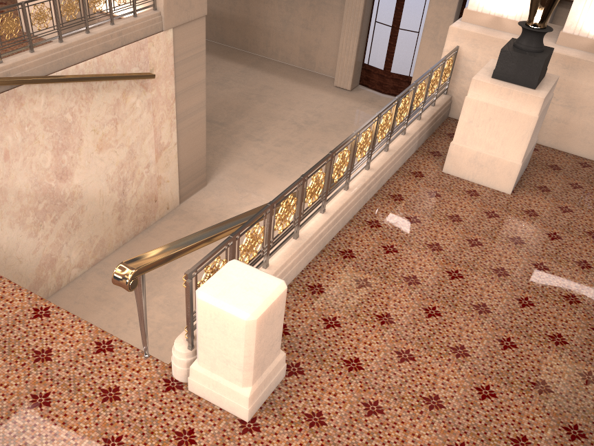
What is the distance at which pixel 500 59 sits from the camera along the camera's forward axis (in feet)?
18.7

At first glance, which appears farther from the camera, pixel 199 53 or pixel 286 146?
pixel 286 146

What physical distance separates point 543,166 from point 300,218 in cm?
331

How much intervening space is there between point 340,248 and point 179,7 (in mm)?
5550

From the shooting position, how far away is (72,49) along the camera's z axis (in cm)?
757

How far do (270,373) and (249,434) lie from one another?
0.38 meters

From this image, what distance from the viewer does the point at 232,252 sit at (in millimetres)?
3748

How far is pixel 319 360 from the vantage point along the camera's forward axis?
3.96m

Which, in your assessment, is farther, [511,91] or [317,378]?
[511,91]

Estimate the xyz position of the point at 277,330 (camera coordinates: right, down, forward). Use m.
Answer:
(-0.11, 0.62, 3.45)

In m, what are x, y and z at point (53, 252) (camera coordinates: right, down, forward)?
(-3.35, 0.40, 8.28)

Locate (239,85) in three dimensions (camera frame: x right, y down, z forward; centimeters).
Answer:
(-140, -332, 1529)

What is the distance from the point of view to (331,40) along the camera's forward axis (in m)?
15.8

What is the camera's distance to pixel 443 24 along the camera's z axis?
1388 cm

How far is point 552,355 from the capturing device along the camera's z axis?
4.22 meters

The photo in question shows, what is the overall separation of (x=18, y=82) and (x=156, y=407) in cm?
467

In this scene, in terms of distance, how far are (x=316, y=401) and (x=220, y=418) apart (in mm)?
610

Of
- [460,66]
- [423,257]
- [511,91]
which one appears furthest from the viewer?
[460,66]

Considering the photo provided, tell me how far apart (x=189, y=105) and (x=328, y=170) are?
19.2 feet

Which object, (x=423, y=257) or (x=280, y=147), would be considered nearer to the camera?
(x=423, y=257)

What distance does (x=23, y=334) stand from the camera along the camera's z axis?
390 centimetres

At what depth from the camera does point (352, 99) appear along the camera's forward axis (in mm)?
15199

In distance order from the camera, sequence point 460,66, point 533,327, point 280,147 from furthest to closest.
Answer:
point 280,147 → point 460,66 → point 533,327
